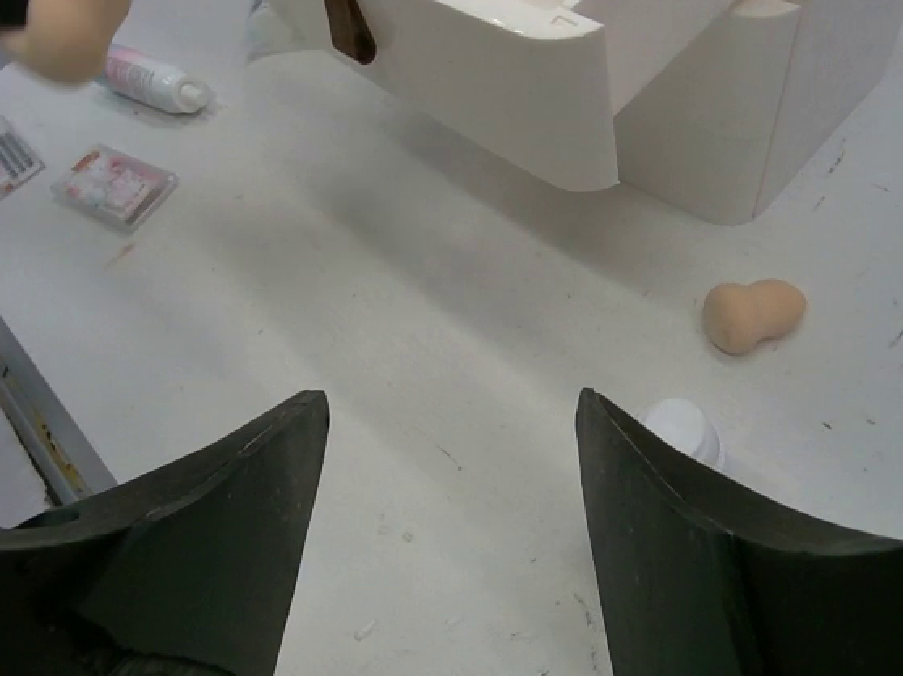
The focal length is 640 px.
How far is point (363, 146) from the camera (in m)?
0.527
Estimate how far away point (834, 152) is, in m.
0.424
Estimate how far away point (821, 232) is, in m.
0.396
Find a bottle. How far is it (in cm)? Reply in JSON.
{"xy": [133, 76], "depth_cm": 59.0}
